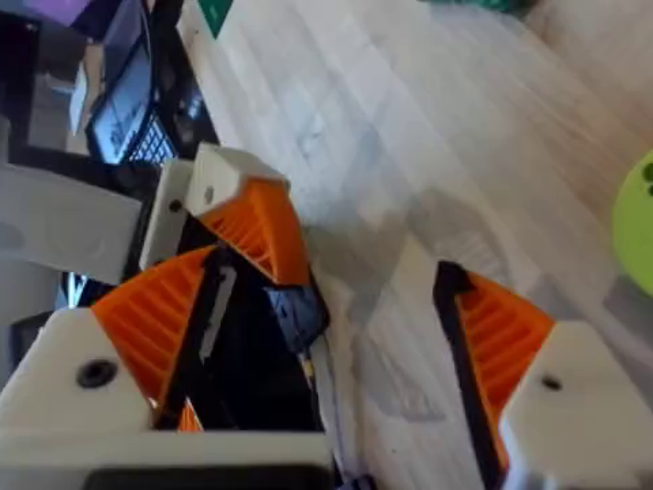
depth from camera for the spot at pixel (387, 101)
[centimetres]
Answer:
42.0
depth from camera for the spot at pixel (192, 64)
[centimetres]
Answer:
77.1
depth from camera for the spot at pixel (236, 193)
[centimetres]
Answer:
24.7
depth from camera for the spot at pixel (4, 101)
[centimetres]
Answer:
173.2
depth from camera for the spot at pixel (559, 268)
[centimetres]
Answer:
29.7
depth from camera for the spot at pixel (436, 127)
[centimetres]
Answer:
37.7
